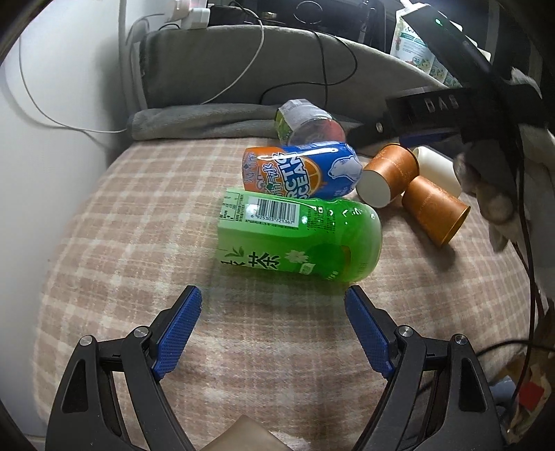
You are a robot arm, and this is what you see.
Which of point 168,152 and point 284,367 is at the greater distance from the camera?
[A] point 168,152
[B] point 284,367

[A]

Along the viewing direction, how far away is point 209,392?
[A] 10.9 cm
[B] 1.4 cm
[C] 2.8 cm
[D] 5.5 cm

[A]

Measure point 168,152 to point 284,367, straight line.
[A] 58.0 cm
[B] 31.4 cm

[B]

Judging from the image, how far is point 218,265 from point 418,204?
[A] 24.2 cm
[B] 40.0 cm
[C] 14.6 cm
[D] 8.8 cm

[A]

Using depth, how far is point 356,128 from point 214,248?
[A] 15.6 cm
[B] 7.9 cm

[A]

how about point 214,248, is it farther than 8 cm from the camera
[A] No
[B] Yes

[B]

What's the camera's distance to point 418,204?
[A] 41.7 cm
[B] 22.3 cm

[B]

What's the camera's distance to point 218,265?
[A] 29.6 cm
[B] 17.4 cm
[C] 10.2 cm

[B]

